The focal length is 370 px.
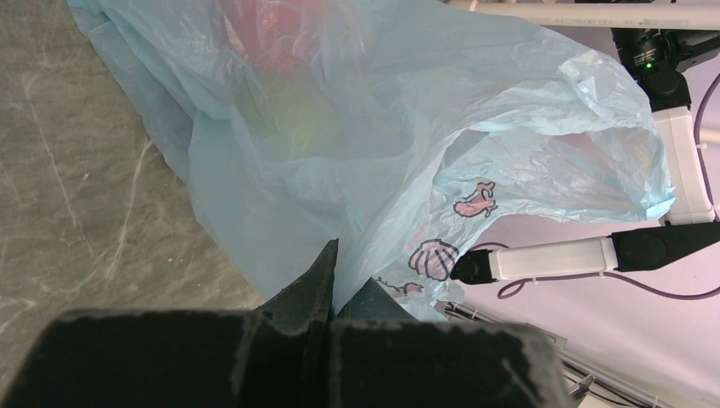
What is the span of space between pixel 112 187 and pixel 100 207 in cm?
1.7

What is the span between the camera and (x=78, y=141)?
0.786ft

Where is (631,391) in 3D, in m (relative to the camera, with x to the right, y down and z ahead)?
(0.644, 0.437, 0.857)

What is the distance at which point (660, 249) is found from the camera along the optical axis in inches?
20.55

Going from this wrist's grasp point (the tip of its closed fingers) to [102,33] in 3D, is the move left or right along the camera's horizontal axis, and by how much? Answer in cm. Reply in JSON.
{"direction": "left", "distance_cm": 15.2}

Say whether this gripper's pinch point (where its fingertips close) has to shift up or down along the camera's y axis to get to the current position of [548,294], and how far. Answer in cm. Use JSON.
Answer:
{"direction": "down", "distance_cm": 20.2}

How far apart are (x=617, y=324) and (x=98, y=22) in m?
1.06

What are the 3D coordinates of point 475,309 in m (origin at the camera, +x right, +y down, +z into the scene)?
(0.326, 0.291, 1.029)

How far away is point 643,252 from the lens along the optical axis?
1.743 feet

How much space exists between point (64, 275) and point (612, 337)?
105.2 centimetres

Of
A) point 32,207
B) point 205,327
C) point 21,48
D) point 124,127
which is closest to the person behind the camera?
point 205,327

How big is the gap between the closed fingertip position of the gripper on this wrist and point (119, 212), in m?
0.21

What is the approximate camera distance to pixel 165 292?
12.75 inches

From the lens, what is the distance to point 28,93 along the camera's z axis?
8.40 inches

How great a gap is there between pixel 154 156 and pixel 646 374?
1.11m

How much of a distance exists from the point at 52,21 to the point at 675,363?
3.848 feet

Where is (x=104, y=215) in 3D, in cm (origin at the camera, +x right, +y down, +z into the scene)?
(-18.6, 0.7, 26.5)

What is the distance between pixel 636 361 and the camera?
86.0 cm

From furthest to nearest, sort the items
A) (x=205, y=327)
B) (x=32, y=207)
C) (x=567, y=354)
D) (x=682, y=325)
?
1. (x=567, y=354)
2. (x=682, y=325)
3. (x=32, y=207)
4. (x=205, y=327)

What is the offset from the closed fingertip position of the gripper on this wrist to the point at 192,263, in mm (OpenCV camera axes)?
(-148, 35, 188)

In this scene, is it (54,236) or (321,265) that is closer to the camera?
(321,265)

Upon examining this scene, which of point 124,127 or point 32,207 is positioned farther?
point 124,127

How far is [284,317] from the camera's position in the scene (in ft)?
0.25

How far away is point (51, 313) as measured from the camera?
10.10 inches

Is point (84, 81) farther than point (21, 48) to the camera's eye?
Yes

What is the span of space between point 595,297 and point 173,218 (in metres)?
0.92

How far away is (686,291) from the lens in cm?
75.3
